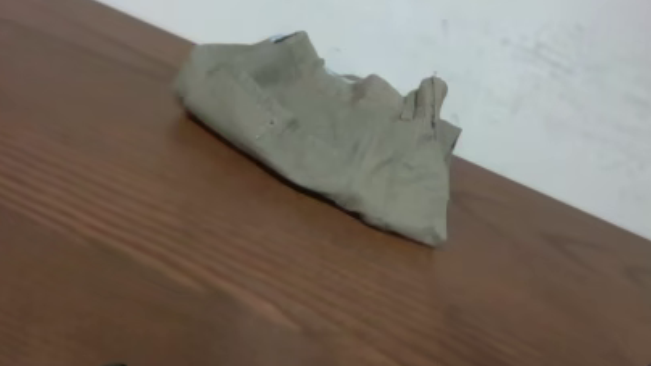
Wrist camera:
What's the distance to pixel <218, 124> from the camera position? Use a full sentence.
In this image, the depth of pixel <218, 124> is roughly 46.4 cm.
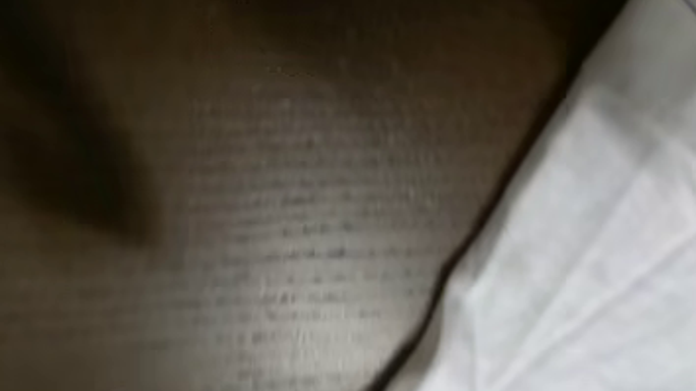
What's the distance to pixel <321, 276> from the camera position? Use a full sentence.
In this image, the depth of pixel <321, 276> is roughly 13.2 cm.
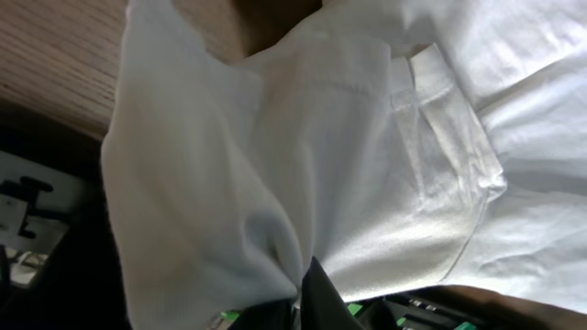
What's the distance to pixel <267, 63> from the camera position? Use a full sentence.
In this image, the depth of pixel <267, 63> is roughly 17.3 cm.
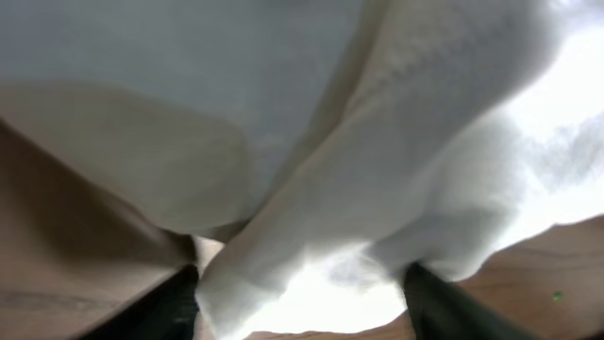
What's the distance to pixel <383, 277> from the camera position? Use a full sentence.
In this image, the depth of pixel <383, 277> is roughly 10.5 cm.
